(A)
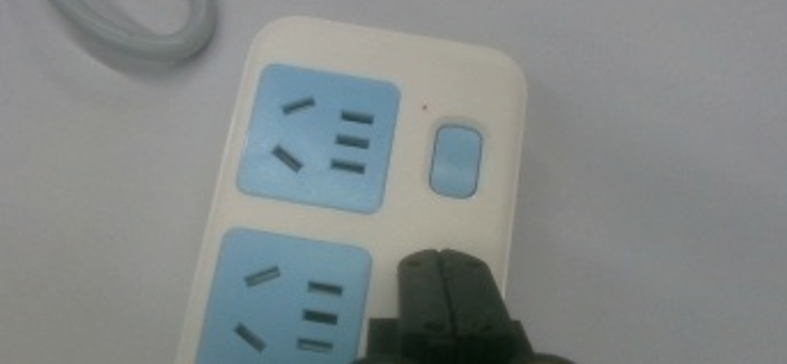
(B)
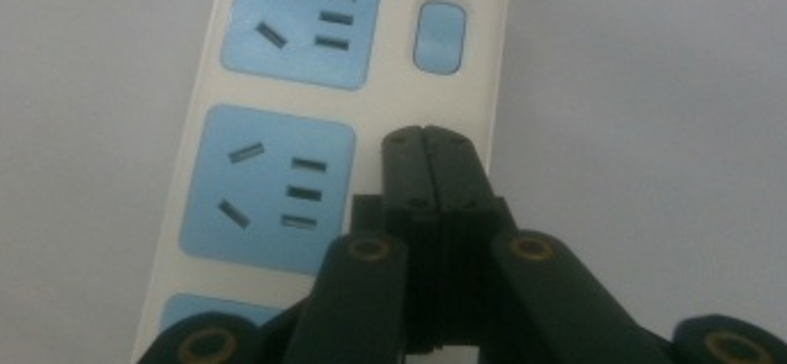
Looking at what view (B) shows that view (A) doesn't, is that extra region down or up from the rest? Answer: down
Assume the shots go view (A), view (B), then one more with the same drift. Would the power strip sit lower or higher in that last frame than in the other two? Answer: higher
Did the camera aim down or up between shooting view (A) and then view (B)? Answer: down
